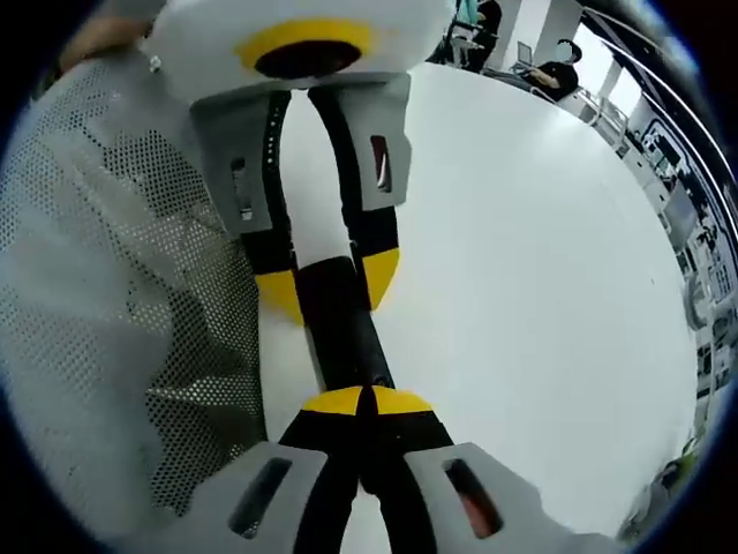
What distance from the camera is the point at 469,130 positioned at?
280 millimetres

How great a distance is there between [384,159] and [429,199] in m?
0.12

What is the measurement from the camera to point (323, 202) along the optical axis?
20.1 cm

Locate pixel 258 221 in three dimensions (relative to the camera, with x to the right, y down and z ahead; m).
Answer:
(-0.048, -0.026, 0.099)

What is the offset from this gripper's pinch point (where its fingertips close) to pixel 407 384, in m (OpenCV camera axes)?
(0.015, 0.013, 0.016)

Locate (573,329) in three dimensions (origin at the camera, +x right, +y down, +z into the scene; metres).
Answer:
(0.194, 0.048, 0.163)

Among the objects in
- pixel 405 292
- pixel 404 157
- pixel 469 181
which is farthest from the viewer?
pixel 469 181

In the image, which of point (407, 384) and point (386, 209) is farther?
point (407, 384)

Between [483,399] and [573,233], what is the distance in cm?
23.3

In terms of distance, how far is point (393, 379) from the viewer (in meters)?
0.14

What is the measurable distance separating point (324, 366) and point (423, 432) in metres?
0.08

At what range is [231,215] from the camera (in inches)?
3.69

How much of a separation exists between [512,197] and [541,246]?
0.210ft

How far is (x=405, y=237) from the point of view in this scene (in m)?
0.19

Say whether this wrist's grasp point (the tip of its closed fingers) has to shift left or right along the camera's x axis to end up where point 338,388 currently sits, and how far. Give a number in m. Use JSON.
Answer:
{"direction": "left", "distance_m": 0.028}

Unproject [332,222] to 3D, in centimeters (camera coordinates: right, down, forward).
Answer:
(-2.8, -4.5, 19.2)

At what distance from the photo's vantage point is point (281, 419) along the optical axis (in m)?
0.12

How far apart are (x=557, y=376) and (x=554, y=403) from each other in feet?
0.08

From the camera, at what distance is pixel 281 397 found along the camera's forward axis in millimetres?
132

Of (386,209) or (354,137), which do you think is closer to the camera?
(354,137)

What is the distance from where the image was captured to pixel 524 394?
0.14 m

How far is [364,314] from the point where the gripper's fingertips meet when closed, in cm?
4.2

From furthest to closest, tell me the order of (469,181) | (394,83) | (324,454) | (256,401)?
(469,181), (256,401), (394,83), (324,454)

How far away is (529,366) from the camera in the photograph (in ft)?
0.49

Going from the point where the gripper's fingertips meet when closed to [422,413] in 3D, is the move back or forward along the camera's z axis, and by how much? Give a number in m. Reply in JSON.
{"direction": "back", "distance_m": 0.049}

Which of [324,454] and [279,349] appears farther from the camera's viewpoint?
[279,349]

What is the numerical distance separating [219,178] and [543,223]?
0.29 meters
